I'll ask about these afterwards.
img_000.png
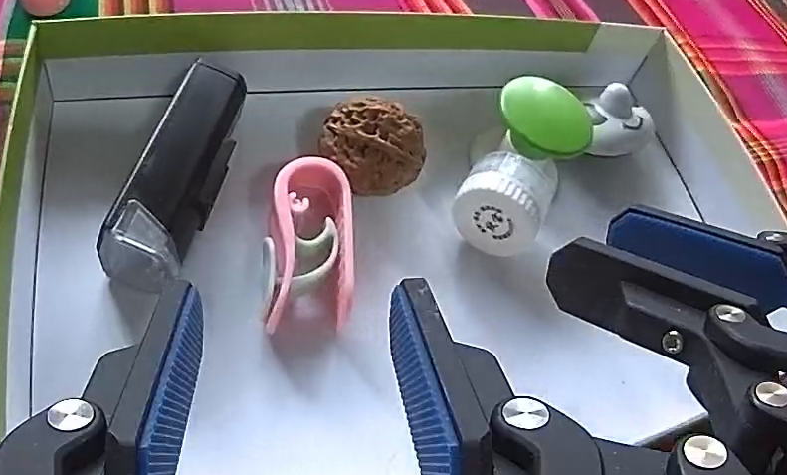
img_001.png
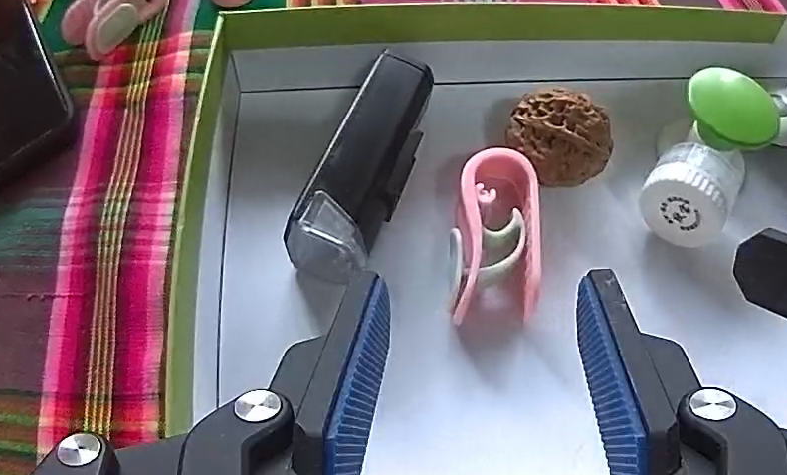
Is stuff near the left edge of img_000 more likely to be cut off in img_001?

no

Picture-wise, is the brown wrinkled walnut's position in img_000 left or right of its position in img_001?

left

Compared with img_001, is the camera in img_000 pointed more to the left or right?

right

